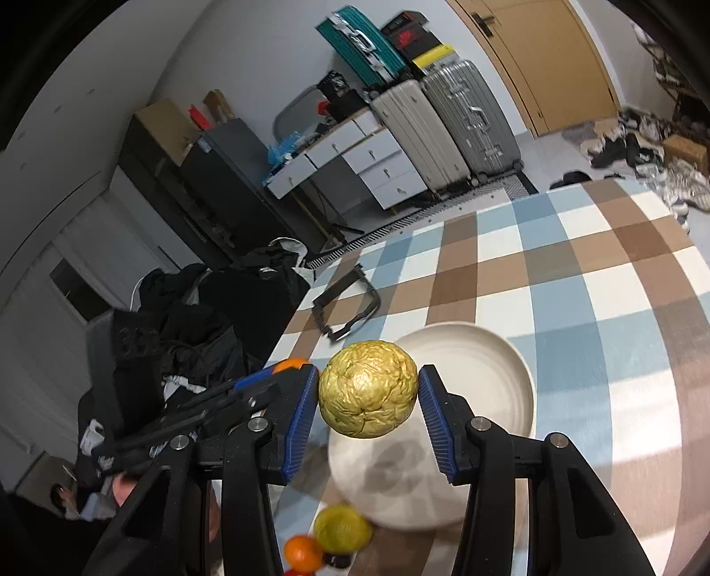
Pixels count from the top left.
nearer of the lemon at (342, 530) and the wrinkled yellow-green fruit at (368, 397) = wrinkled yellow-green fruit
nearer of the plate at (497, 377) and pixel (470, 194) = plate at (497, 377)
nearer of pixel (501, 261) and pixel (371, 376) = pixel (371, 376)
